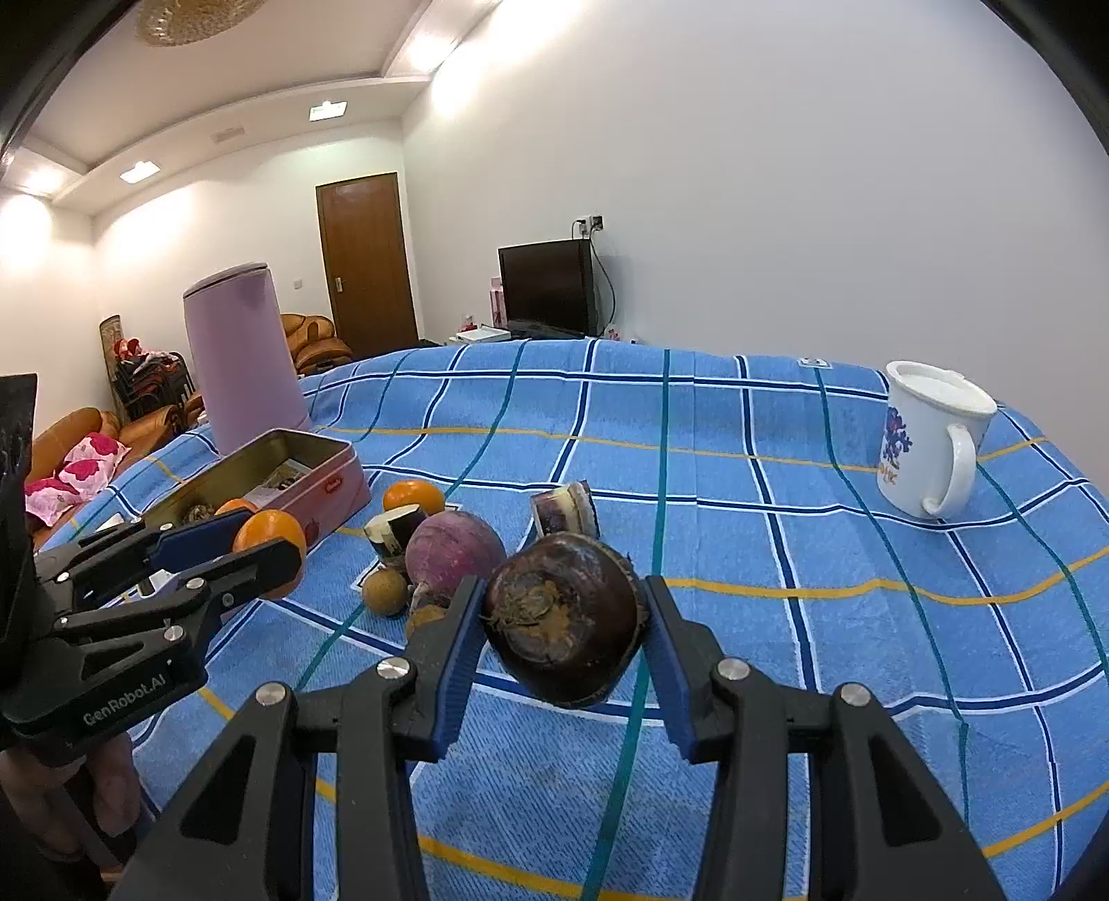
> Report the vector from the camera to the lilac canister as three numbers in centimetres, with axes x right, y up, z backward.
[-35.7, 10.8, -38.4]
